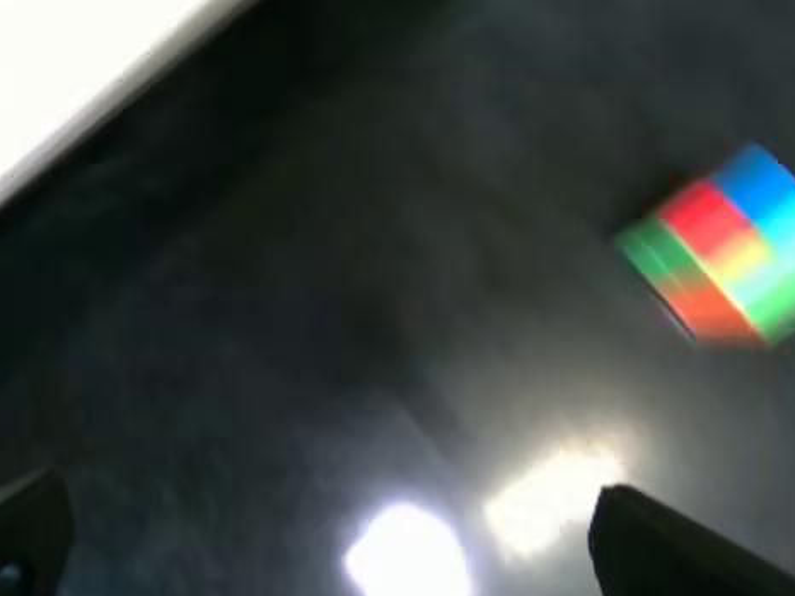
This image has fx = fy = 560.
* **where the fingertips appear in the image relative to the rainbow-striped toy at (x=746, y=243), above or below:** below
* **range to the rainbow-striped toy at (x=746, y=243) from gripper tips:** 21.3 cm
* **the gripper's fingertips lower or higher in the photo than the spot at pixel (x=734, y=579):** higher
